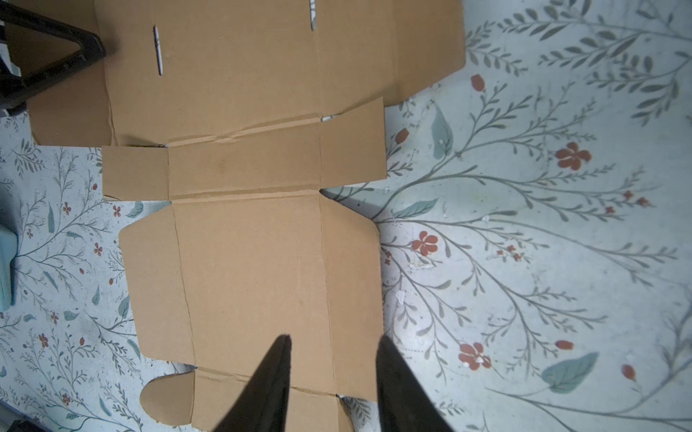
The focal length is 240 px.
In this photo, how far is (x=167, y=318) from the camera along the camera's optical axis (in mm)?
243

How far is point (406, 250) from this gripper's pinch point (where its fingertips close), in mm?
89

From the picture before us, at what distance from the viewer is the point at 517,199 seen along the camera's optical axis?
14.3 centimetres

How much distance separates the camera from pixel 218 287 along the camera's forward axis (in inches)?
8.64

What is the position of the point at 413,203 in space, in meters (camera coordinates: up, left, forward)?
(0.005, -0.052, 0.161)

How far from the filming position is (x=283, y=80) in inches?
7.08

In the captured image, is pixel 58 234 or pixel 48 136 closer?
pixel 48 136

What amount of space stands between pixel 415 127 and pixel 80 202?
1.157 feet

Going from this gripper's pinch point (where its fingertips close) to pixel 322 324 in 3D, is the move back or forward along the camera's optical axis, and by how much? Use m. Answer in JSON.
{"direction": "forward", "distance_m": 0.095}

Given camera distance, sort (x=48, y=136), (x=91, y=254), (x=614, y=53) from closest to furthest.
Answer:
(x=614, y=53), (x=48, y=136), (x=91, y=254)

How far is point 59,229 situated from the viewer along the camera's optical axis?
0.28 meters

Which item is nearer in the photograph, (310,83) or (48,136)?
(310,83)

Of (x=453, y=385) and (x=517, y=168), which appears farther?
(x=453, y=385)

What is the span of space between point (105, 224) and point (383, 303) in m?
0.30

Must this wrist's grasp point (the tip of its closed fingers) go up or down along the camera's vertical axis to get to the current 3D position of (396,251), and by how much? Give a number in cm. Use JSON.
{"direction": "up", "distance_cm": 2.5}

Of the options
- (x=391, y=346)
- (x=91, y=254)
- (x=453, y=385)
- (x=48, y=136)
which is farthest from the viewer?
(x=91, y=254)

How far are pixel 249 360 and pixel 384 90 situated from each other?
0.767 feet

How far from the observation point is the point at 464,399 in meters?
0.16

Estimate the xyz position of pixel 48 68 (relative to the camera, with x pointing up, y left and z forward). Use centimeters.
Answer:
(9.9, 21.1, 17.8)

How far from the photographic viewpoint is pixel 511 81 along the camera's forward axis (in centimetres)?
13.8

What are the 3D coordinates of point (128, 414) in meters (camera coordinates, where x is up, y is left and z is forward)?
(-0.219, 0.238, 0.280)

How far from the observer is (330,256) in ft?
0.60

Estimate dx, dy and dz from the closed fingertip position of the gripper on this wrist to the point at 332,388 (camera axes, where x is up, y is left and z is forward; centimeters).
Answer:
(-8.1, 0.2, 9.9)

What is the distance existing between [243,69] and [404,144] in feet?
0.45

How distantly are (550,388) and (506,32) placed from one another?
19.9 centimetres

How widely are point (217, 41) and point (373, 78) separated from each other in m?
0.13

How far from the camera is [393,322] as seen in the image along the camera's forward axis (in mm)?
174
